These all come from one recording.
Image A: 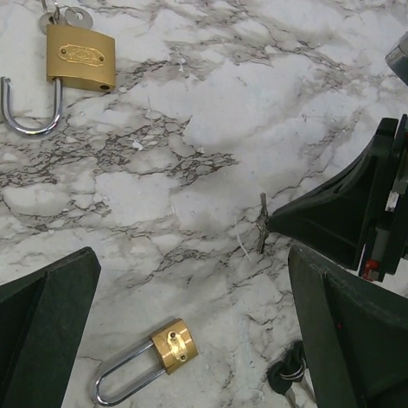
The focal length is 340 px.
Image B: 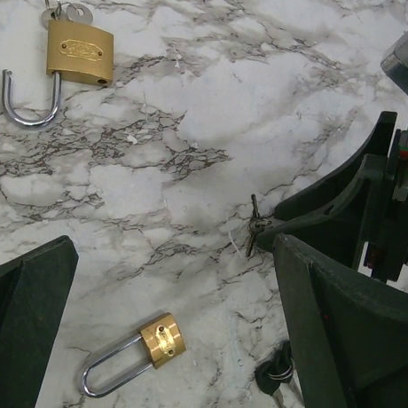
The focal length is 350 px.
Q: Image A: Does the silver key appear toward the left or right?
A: Left.
